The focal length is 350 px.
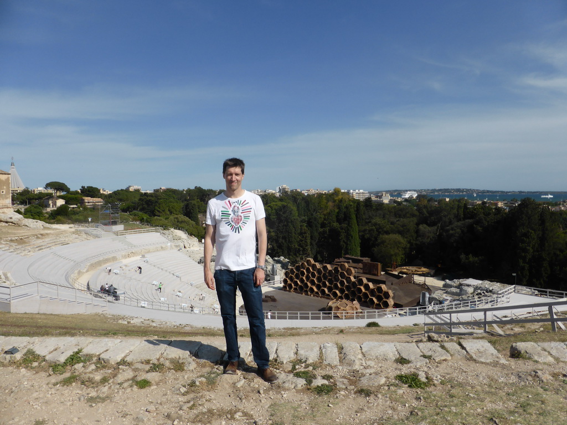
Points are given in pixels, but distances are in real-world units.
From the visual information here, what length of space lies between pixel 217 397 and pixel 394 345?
2.76 m

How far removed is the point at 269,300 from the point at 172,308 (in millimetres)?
6723

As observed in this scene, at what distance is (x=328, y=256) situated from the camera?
47.4 metres

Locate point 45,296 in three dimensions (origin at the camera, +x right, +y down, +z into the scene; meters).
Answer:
(-8.48, 2.99, 12.59)

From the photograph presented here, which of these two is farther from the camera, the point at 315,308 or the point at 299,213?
the point at 299,213

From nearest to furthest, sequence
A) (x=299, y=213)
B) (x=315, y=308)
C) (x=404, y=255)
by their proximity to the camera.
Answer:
1. (x=315, y=308)
2. (x=404, y=255)
3. (x=299, y=213)

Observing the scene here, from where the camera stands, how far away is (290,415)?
3197mm

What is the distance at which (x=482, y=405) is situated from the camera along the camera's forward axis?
331 cm

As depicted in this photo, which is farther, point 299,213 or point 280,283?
point 299,213

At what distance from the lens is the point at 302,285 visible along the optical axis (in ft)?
87.7

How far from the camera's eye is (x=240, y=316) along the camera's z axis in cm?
1603

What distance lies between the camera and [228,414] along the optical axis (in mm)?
3232

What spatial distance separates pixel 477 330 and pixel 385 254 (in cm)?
3563

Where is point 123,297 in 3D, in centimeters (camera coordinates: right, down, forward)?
(-775, 415, 1712)

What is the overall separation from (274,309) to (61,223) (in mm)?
33460

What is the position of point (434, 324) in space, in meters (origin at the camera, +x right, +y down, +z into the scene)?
(3.70, 2.73, 8.62)

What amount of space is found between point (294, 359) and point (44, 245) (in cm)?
2590

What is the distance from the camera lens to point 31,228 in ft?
92.0

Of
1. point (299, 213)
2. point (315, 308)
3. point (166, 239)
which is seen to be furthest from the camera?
point (299, 213)

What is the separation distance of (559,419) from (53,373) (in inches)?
203

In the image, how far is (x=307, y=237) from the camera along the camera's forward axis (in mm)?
44812

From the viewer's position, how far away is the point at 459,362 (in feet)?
14.6
